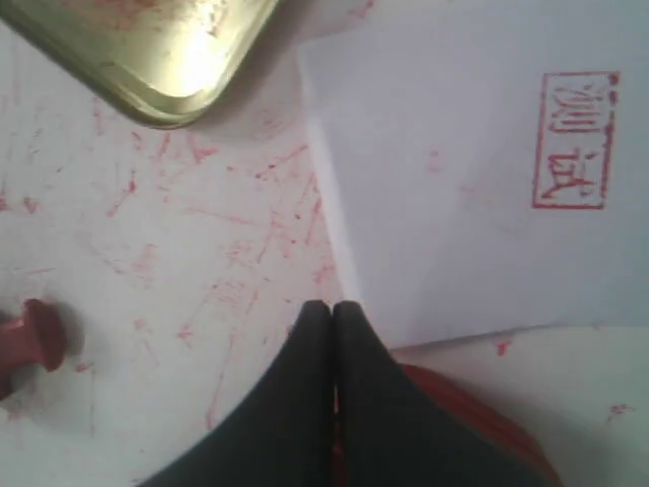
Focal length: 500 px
Which would survive longer if the image were gradually cropped from the left: the gold-coloured shallow tin lid or the red stamp?
the red stamp
If you edit the photo so the red stamp and the gold-coloured shallow tin lid trade places, would the red stamp then be on the left or right of the gold-coloured shallow tin lid?
left
